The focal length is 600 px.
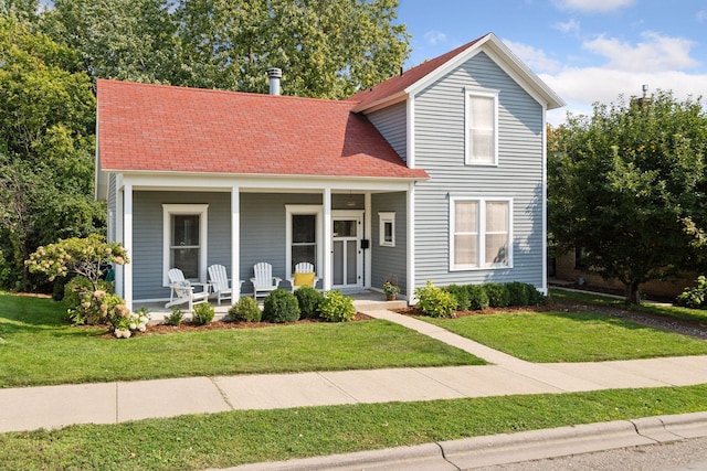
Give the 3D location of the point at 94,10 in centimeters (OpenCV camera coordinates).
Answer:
(-1290, -1122, 3006)

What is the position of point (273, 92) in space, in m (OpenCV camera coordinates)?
(-2.63, -4.72, 19.83)

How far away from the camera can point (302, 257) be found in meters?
16.6

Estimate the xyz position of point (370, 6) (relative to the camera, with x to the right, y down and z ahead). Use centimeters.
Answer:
(95, -1271, 3338)

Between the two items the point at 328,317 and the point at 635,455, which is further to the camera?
the point at 328,317

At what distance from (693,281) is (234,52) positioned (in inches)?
853

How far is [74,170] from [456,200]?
14.9m

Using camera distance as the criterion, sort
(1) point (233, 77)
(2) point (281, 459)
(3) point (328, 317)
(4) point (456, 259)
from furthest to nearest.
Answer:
(1) point (233, 77)
(4) point (456, 259)
(3) point (328, 317)
(2) point (281, 459)

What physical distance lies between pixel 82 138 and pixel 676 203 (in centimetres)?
2321

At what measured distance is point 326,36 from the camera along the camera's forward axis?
95.0 ft

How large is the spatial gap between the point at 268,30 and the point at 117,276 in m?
17.1

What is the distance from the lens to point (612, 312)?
52.6 ft

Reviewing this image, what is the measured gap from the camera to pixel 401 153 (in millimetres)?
16188

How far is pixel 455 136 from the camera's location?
52.6 feet

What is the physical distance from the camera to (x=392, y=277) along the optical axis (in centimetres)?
1603

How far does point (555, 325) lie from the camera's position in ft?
43.9

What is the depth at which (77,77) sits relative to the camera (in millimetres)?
26453

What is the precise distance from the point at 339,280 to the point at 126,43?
17.8 metres

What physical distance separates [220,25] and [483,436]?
1027 inches

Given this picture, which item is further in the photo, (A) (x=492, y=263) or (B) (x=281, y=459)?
(A) (x=492, y=263)

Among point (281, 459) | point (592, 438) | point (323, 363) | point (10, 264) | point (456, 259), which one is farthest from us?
point (10, 264)

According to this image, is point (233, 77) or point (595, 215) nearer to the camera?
point (595, 215)

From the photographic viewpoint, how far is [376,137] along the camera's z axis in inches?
674
